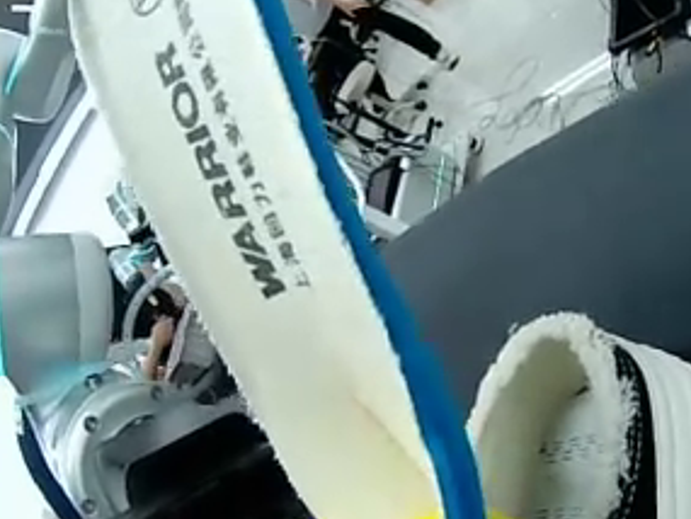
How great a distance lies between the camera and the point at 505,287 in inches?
9.40

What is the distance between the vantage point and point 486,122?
82.57 inches

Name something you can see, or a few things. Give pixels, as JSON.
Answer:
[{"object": "insole", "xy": [233, 173]}]

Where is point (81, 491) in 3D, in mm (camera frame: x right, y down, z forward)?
(-145, 110, 222)

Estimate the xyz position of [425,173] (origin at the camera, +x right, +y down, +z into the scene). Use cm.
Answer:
(27.7, -31.1, 181.0)

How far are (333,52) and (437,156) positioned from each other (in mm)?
933

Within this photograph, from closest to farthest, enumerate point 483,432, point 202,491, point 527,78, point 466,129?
1. point 483,432
2. point 202,491
3. point 527,78
4. point 466,129

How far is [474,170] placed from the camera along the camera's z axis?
6.498ft

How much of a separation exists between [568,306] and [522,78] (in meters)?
2.04

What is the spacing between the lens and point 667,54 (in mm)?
792

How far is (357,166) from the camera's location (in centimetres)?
194.8

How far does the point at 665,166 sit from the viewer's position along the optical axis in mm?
172

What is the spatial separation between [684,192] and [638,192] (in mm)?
23

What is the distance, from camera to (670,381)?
103 mm

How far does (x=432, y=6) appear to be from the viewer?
3795 millimetres

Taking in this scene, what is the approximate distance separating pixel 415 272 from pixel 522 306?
120 mm

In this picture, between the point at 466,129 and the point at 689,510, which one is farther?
the point at 466,129

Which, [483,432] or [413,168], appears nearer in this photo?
[483,432]
